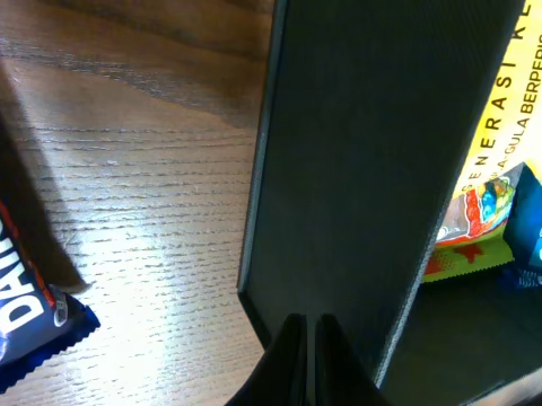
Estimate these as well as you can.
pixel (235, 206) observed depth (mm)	143
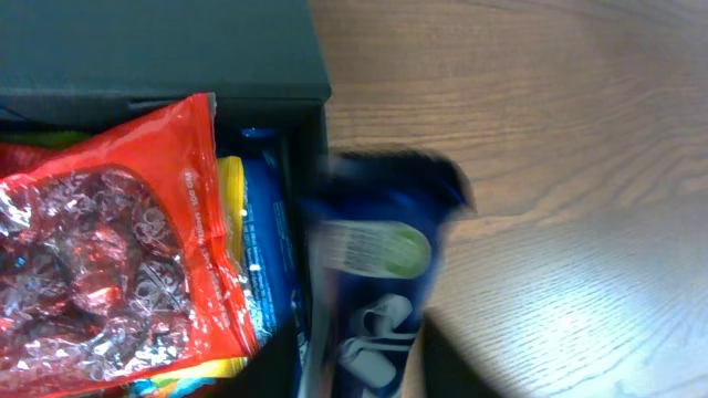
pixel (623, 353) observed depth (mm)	377
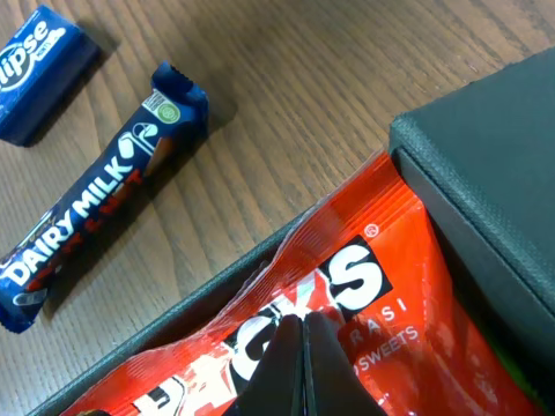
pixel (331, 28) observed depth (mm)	196
